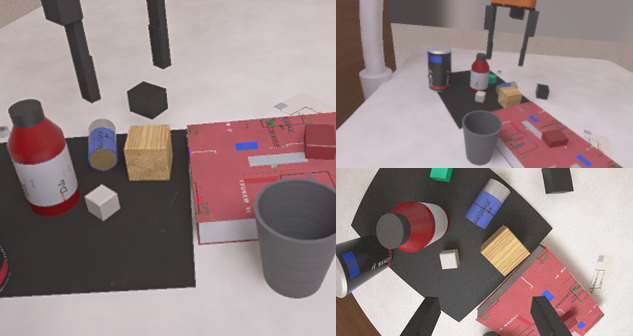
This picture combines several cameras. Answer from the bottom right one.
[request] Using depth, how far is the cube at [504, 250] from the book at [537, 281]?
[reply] 78 millimeters
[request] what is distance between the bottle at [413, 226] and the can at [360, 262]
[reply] 101 millimeters
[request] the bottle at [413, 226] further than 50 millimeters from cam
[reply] yes
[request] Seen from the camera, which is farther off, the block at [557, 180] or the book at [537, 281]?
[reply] the book
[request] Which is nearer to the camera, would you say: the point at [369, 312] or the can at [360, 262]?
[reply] the can at [360, 262]
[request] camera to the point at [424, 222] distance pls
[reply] 131 millimeters
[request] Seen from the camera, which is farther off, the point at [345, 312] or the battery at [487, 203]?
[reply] the point at [345, 312]
